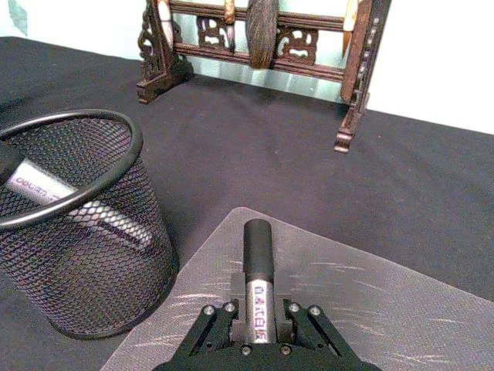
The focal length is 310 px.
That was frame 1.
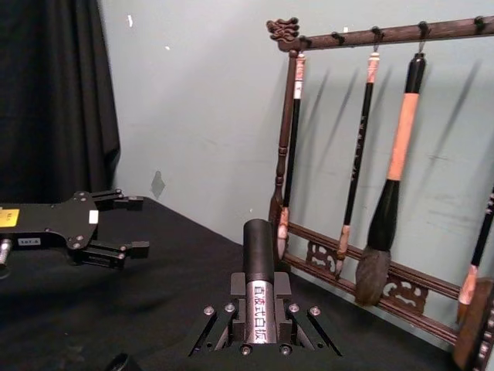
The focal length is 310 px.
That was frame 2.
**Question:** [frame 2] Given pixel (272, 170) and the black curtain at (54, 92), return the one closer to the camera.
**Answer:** pixel (272, 170)

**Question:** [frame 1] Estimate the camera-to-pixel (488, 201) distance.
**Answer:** about 0.238 meters

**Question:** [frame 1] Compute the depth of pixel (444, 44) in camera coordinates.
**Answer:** about 0.287 meters

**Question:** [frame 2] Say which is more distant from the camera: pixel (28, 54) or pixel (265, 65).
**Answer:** pixel (28, 54)

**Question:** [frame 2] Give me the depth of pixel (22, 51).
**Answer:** about 0.752 meters

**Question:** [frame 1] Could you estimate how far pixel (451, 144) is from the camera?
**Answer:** about 0.297 meters

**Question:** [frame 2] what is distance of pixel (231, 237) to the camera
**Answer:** about 0.594 meters

